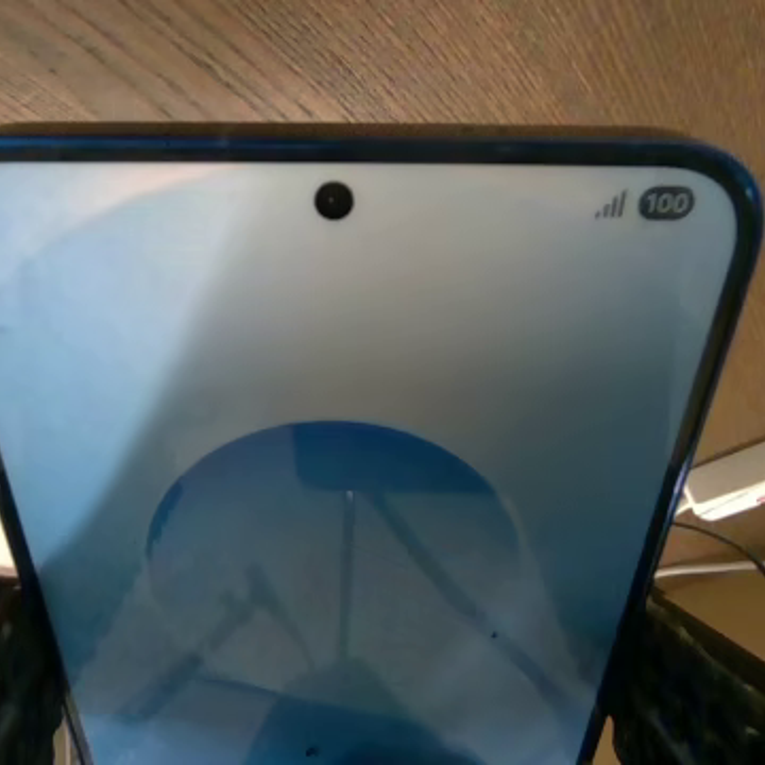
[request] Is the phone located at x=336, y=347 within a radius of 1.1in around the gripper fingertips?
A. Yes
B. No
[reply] B
